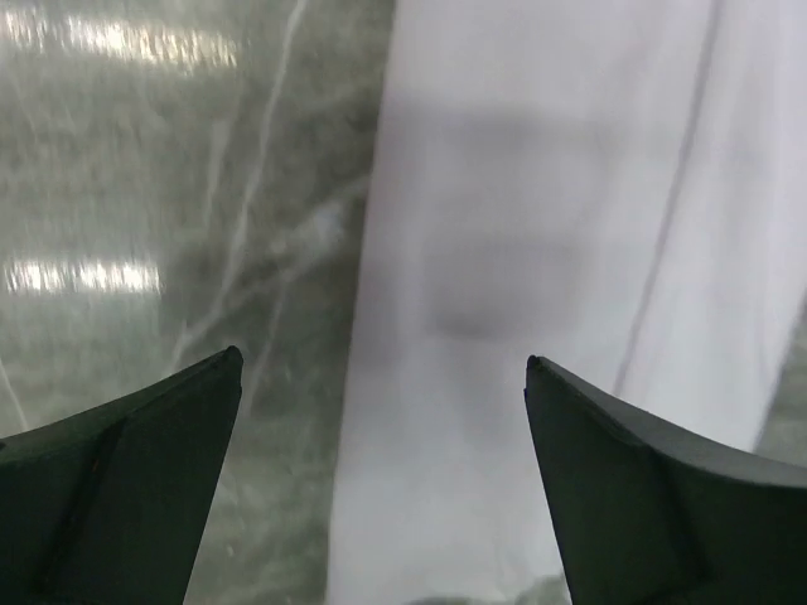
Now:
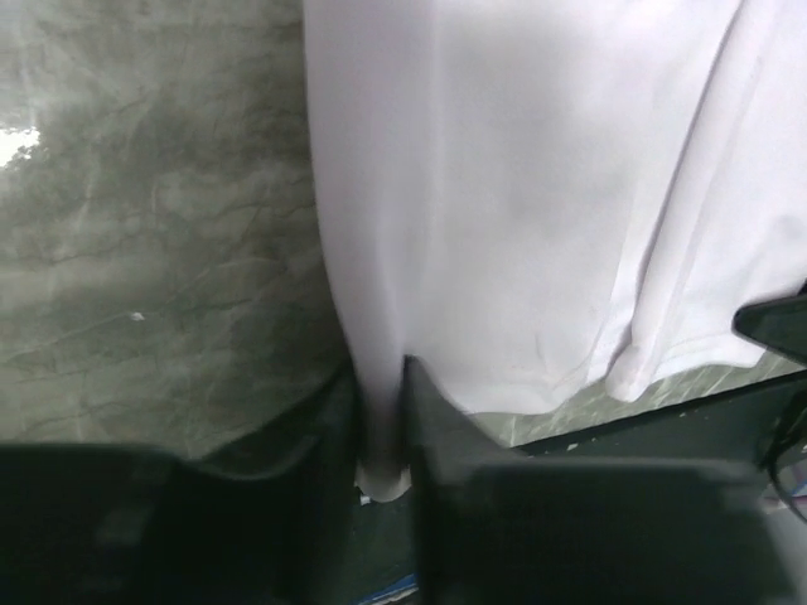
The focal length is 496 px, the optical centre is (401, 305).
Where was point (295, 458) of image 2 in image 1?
on the gripper
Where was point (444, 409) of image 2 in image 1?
on the gripper
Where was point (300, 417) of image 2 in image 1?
on the gripper
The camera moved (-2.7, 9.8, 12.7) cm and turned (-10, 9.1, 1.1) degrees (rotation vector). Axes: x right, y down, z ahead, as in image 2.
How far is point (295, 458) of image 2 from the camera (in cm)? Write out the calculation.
Match in image 1: it moves with the camera, so can't triangulate
Estimated depth ~ 7.2 cm
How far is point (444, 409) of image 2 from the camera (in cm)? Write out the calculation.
Match in image 1: it moves with the camera, so can't triangulate
Estimated depth ~ 10.0 cm
